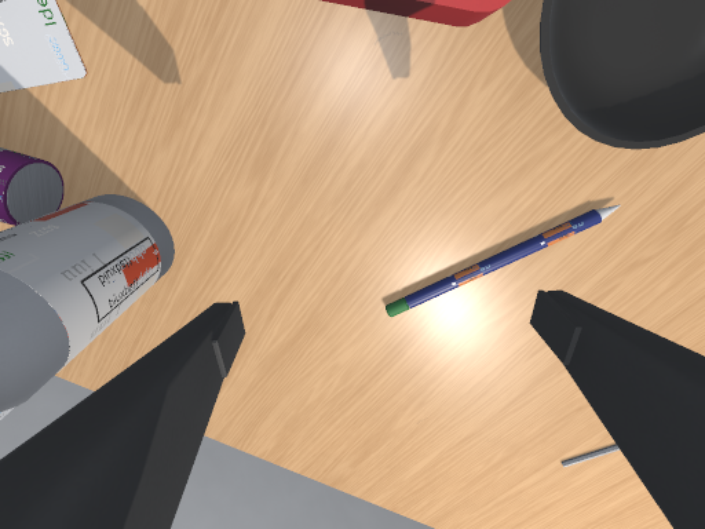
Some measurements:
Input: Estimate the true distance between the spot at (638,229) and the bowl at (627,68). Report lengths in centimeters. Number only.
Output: 8.4
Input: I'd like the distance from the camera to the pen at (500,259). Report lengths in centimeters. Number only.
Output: 17.9
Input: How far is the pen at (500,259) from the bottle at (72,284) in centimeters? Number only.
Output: 19.2
